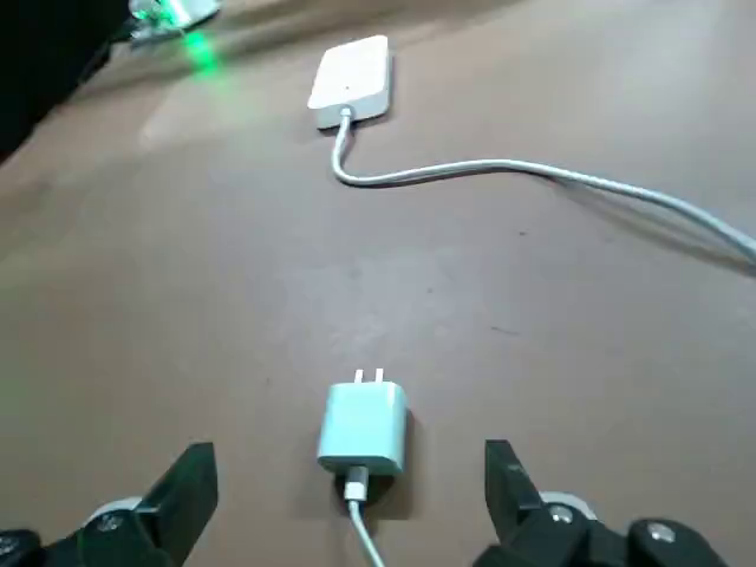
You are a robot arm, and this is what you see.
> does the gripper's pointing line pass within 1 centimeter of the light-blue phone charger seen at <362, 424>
Nope.
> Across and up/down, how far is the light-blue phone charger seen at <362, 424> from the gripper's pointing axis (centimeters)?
left: 0.1, down: 2.6
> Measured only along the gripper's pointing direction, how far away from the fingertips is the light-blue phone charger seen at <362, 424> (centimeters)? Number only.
7.7
